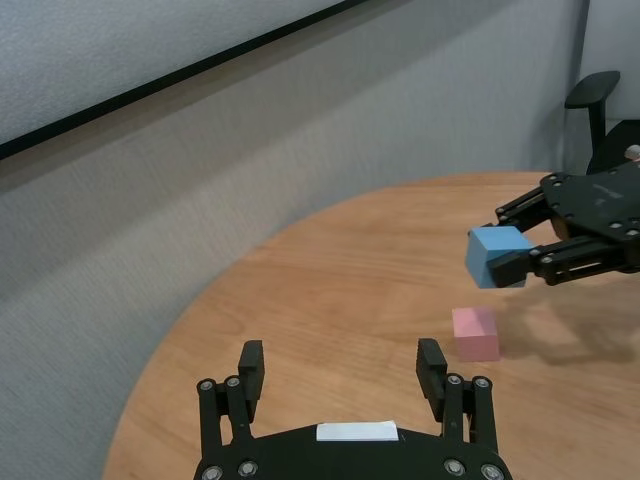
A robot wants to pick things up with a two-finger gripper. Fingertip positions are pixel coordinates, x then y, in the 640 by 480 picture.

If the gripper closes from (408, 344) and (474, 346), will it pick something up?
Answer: No

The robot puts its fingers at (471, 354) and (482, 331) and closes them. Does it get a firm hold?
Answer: No

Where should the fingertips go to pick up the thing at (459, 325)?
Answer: [[442, 342], [511, 340]]

